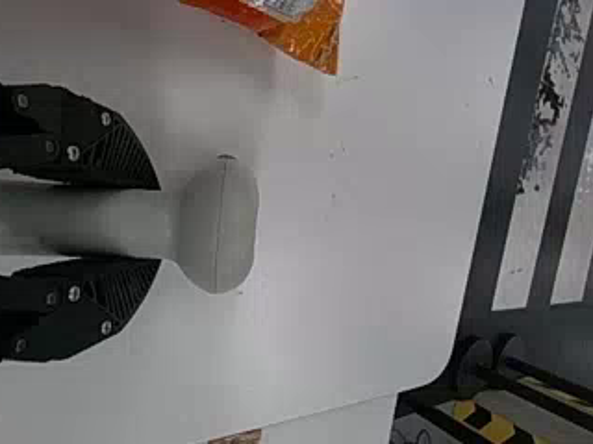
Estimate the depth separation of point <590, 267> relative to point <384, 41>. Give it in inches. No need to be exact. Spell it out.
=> One hundred two inches.
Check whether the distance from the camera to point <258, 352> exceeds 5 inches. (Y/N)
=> Y.
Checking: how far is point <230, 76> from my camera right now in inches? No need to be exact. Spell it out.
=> Nine inches.
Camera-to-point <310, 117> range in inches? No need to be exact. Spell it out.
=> Eleven inches.
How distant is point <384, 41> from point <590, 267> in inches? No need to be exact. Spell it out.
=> One hundred thirty inches.
